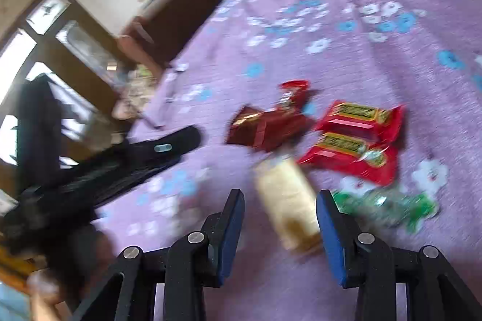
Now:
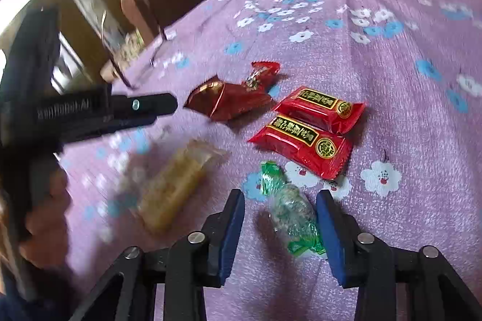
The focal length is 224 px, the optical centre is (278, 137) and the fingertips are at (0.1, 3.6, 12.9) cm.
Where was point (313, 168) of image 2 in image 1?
[368, 179]
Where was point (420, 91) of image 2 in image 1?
[449, 84]
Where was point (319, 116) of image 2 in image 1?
[363, 129]
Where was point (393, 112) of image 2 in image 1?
[427, 108]
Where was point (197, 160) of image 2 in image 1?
[252, 191]
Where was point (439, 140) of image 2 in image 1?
[476, 131]
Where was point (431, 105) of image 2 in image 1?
[462, 96]
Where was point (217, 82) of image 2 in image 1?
[254, 113]
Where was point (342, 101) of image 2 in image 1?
[382, 109]
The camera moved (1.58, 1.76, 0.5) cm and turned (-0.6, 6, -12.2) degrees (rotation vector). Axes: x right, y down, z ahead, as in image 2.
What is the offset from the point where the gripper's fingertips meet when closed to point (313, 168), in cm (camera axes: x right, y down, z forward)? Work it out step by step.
Same point in image 1: (368, 179)
Lens distortion: too large to triangulate
Estimated depth ≈ 13.4 cm
Right of the camera = (x - centre x) · depth / focal length = (313 - 278) · 13.4 / 224 = 2.1 cm
Down from the camera = (y - centre y) · depth / focal length = (168 - 137) · 13.4 / 224 = 1.9 cm
Offset = (right, down, depth) - fingertips = (2.1, 1.9, 13.4) - (0.1, 3.6, 12.9) = (2.0, -1.7, 0.5) cm
Between the fingers? maybe
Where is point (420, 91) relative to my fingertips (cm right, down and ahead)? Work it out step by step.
Same point in image 1: (449, 84)
Lens distortion: too large to triangulate
Estimated depth ≈ 13.8 cm
Right of the camera ≈ 10.4 cm
Down from the camera ≈ -3.4 cm
Offset = (right, down, depth) - fingertips = (10.4, -3.4, 13.8) - (0.1, 3.6, 12.9) = (10.3, -7.0, 0.9) cm
Between the fingers? no
